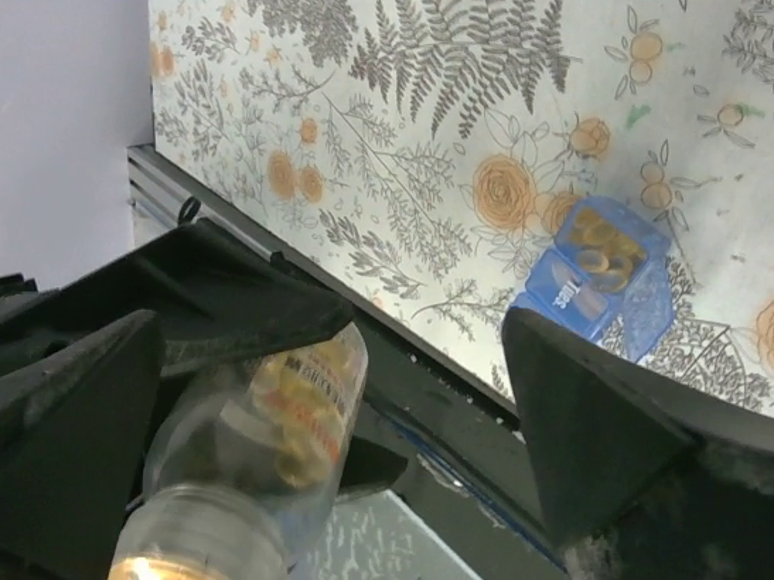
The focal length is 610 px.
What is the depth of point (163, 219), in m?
0.714
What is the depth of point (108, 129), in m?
0.743
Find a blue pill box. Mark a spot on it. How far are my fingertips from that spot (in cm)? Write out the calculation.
Where the fingertips would meet: pixel (332, 322), depth ~ 14.9 cm
Blue pill box: pixel (597, 276), depth ~ 26.0 cm
Forward = object depth - fingertip depth = 26.0 - 14.9 = 11.1 cm
Right of the fingertips ~ 11.2 cm
Down from the fingertips ~ -0.6 cm
Straight-line distance = sqrt(forward**2 + right**2 + down**2) = sqrt(11.1**2 + 11.2**2 + (-0.6)**2) = 15.8 cm
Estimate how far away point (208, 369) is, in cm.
17.2
